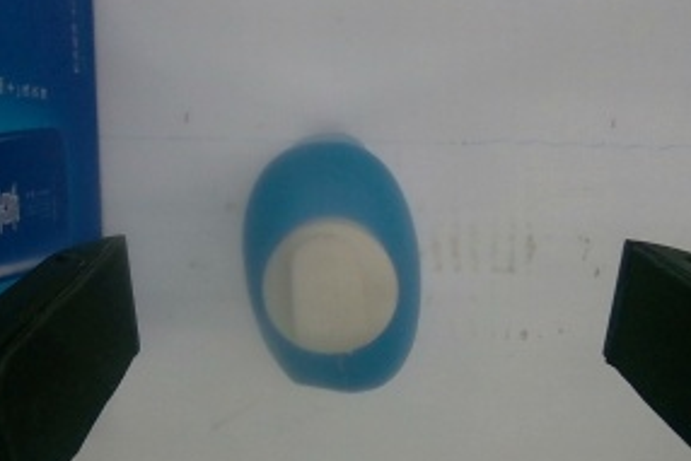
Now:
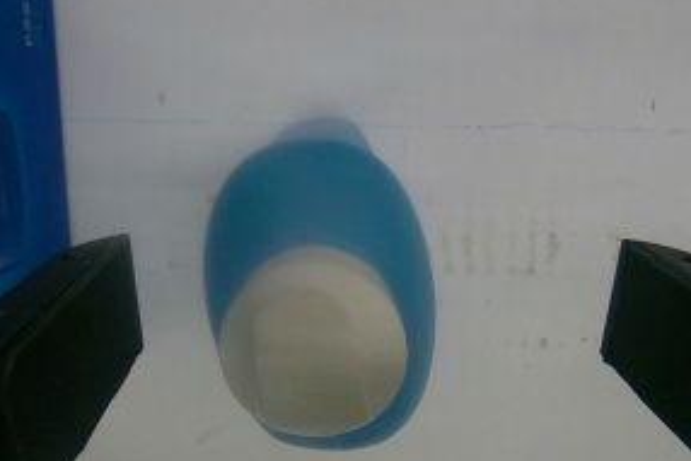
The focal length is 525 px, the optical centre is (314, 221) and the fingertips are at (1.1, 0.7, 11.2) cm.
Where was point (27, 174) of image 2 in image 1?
[73, 184]
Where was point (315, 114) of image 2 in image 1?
[321, 130]
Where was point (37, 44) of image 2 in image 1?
[82, 71]
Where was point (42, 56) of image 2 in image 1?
[86, 82]
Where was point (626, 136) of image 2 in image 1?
[592, 150]
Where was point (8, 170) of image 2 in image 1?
[59, 178]
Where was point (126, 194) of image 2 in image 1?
[154, 203]
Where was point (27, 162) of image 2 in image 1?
[73, 173]
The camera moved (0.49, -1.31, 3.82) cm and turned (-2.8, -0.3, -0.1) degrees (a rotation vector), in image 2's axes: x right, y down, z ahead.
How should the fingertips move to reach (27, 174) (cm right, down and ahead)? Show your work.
Same point in image 1: (73, 184)
Lens distortion: small
Corrected for the turn = (73, 184) rotated by (2.8, 0.3, 0.1) degrees = (75, 158)
Disparity in x = 75 - 27 = 48 px
Pixels from centre = 75 - 314 = -239 px
Depth = (focal length * move right - pixels from centre * move ahead) / disparity = (525 * 0.49 - (-239) * 3.82) / 48 = (257.25 - (-912.98)) / 48 = 1170.23 / 48 = 24.4 cm
Right of the camera = (x - centre x) * depth / focal length = (27 - 314) * 24.4 / 525 = -13.3 cm
Down from the camera = (y - centre y) * depth / focal length = (174 - 221) * 24.4 / 525 = -2.2 cm
Offset = (right, down, depth) - fingertips = (-13.3, -2.2, 24.4) - (1.1, 0.7, 11.2) = (-14.4, -2.9, 13.2) cm
Between the fingers? no
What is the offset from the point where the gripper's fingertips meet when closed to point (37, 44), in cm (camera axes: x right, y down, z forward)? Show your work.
Same point in image 1: (82, 71)
Lens distortion: small
Corrected for the turn = (82, 71) rotated by (2.8, 0.3, 0.1) degrees = (82, 43)
Disparity in x = 82 - 37 = 45 px
Pixels from centre = 82 - 314 = -232 px
Depth = (focal length * move right - pixels from centre * move ahead) / disparity = (525 * 0.49 - (-232) * 3.82) / 45 = (257.25 - (-886.24)) / 45 = 1143.49 / 45 = 25.4 cm
Right of the camera: about -13.6 cm
Down from the camera: about -8.6 cm
Offset = (right, down, depth) - fingertips = (-13.6, -8.6, 25.4) - (1.1, 0.7, 11.2) = (-14.7, -9.3, 14.2) cm
Between the fingers? no
